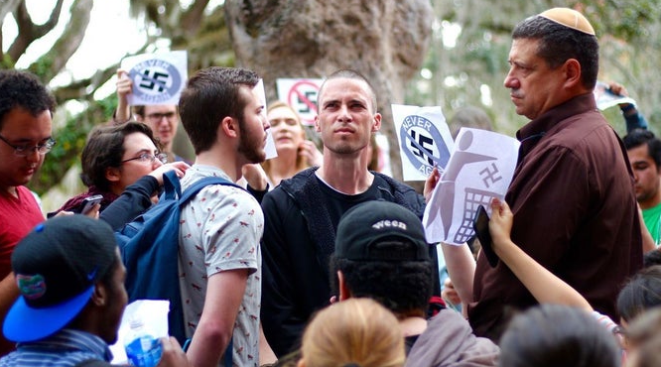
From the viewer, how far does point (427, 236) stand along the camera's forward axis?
3.94m

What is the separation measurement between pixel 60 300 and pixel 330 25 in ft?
18.0

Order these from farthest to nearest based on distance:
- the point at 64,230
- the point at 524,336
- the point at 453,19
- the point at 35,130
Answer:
the point at 453,19 → the point at 35,130 → the point at 64,230 → the point at 524,336

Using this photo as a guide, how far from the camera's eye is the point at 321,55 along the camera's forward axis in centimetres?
789

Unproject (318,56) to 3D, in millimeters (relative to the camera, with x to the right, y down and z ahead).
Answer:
(-108, -1107, 7894)

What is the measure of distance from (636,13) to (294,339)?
977 cm

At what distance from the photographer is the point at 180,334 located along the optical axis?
3.75 m

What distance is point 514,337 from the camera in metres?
2.32

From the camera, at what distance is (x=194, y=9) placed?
11.8m

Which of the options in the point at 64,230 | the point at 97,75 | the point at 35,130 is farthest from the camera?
the point at 97,75

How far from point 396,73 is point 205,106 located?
15.2 ft

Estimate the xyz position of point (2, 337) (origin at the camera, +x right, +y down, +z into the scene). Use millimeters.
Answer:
(-1403, 660, 3893)

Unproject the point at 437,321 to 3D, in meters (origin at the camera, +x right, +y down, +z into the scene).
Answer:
(0.35, 0.46, 3.00)

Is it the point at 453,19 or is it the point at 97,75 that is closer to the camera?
the point at 97,75

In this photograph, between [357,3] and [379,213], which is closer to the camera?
[379,213]

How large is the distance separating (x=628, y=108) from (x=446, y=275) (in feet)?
6.96

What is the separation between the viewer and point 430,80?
51.5 ft

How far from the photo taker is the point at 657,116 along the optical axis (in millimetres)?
12938

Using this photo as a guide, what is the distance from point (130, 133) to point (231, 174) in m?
1.17

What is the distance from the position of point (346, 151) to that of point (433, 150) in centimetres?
43

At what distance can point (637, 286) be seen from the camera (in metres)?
3.45

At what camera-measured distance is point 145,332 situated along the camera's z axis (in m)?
3.14
